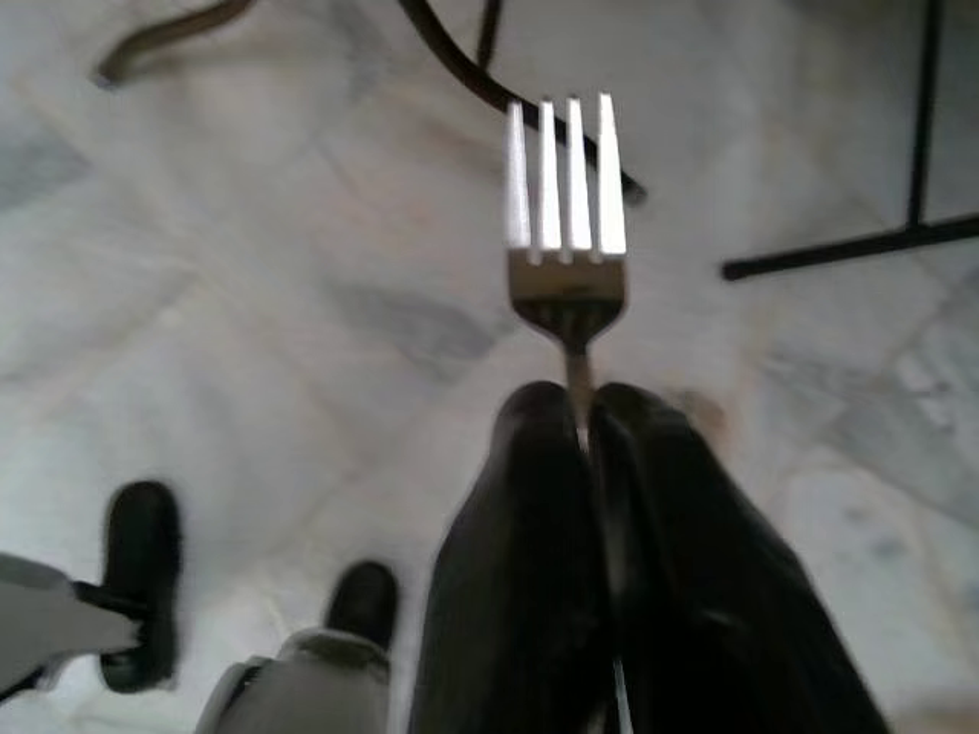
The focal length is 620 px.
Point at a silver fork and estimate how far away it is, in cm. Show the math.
Location: (566, 282)
Opposite edges: (508, 272), (624, 272)
Size in the image = 624 − 508 = 116 px
Real size ≈ 2.2 cm
Depth = focal length × real size ÷ size in the image = 620 × 2.2 ÷ 116 = 11.8 cm
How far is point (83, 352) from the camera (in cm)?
65.1
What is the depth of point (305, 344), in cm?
66.7
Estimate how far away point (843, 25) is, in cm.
88.7
